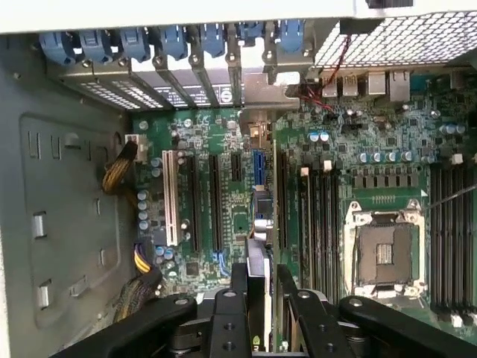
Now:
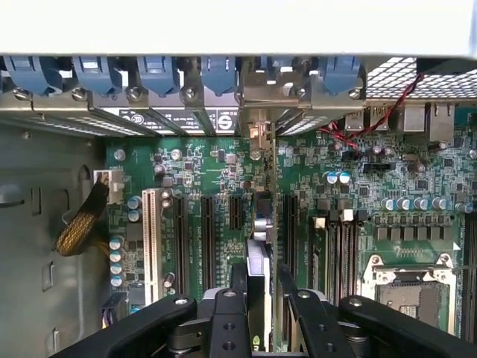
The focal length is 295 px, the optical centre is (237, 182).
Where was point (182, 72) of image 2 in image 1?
[189, 44]
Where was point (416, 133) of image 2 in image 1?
[380, 96]
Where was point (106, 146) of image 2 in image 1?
[133, 120]
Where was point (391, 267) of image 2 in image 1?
[368, 211]
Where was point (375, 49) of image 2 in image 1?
[296, 15]
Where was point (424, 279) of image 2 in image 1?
[396, 221]
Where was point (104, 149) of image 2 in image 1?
[131, 122]
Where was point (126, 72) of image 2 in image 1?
[152, 46]
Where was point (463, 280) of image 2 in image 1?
[430, 222]
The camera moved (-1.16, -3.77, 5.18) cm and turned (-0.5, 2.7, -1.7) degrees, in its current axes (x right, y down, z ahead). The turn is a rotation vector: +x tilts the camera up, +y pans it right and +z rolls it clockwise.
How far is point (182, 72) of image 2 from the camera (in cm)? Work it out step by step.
In image 1: (189, 44)
Lens distortion: small
Without the rotation = (189, 44) rotated by (0.5, -2.7, 1.7) degrees = (179, 38)
Parallax in y = 38 - 72 = -34 px
Pixels from centre = 38 - 182 = -144 px
Depth = (focal length * move down - pixels from centre * move ahead) / parallax = (295 * (-3.77) - (-144) * 5.18) / (-34) = (-1112.15 - (-745.92)) / (-34) = -366.23 / (-34) = 10.8 cm
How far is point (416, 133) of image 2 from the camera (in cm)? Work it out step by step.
In image 1: (380, 96)
Lens distortion: small
Without the rotation = (380, 96) rotated by (0.5, -2.7, 1.7) degrees = (366, 99)
Parallax in x = 366 - 416 = -50 px
Pixels from centre = 366 - 237 = 129 px
Depth = (focal length * move right - pixels from centre * move ahead) / parallax = (295 * (-1.16) - 129 * 5.18) / (-50) = (-342.2 - 668.22) / (-50) = -1010.42 / (-50) = 20.2 cm
